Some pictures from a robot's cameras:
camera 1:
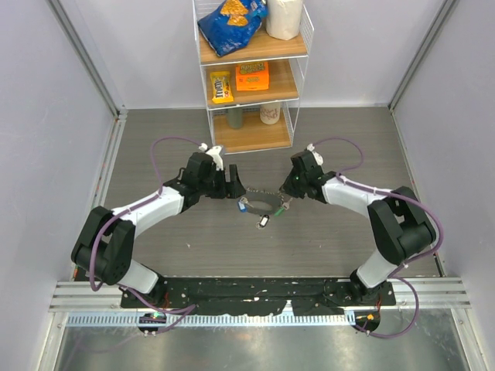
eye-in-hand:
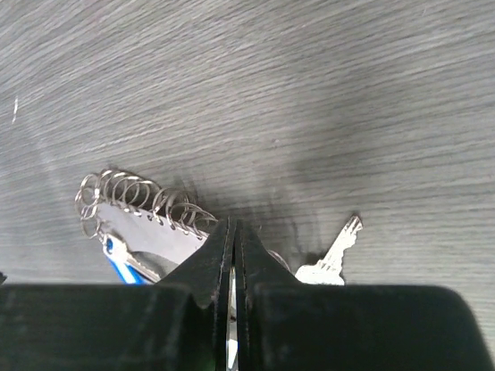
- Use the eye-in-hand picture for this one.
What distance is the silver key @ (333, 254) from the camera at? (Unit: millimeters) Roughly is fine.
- 171 mm
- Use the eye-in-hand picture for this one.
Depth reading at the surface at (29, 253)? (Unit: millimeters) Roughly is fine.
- 324 mm
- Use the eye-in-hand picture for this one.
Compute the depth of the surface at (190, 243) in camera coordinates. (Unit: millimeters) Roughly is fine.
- 207 mm
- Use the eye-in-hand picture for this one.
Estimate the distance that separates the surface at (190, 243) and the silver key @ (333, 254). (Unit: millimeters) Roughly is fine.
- 84 mm
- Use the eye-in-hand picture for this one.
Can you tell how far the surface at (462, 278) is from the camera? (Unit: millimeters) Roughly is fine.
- 147 mm
